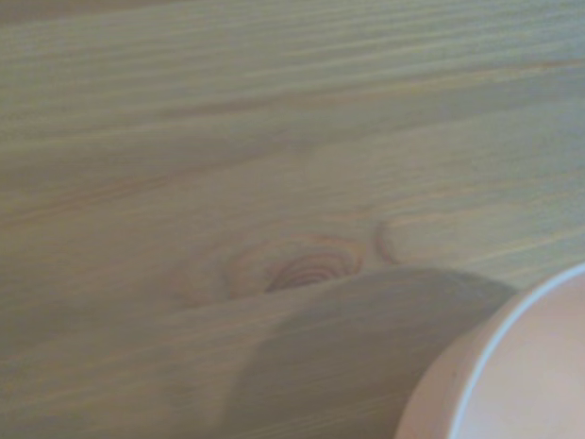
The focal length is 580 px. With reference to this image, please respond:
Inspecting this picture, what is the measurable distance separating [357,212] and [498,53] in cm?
8.5

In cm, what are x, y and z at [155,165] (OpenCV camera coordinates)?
(-4.6, -1.8, 19.6)

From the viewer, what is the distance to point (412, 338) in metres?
0.196

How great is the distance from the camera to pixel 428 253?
0.203 m

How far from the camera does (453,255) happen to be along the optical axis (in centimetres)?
20.4

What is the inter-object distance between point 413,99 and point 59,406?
15.8 cm

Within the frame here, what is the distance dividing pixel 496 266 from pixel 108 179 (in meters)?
0.136

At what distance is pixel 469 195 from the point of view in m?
0.209

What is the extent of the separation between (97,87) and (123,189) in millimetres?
37

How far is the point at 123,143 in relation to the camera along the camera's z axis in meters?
0.196

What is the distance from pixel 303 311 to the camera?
0.193 meters

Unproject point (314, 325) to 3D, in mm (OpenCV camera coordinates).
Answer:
(7, 35, 193)

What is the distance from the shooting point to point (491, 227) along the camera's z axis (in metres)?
0.208

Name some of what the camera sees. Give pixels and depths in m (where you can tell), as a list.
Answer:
- bowl (518, 371)
- knot (304, 266): 0.196 m

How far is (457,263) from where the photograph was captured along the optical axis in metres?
0.203
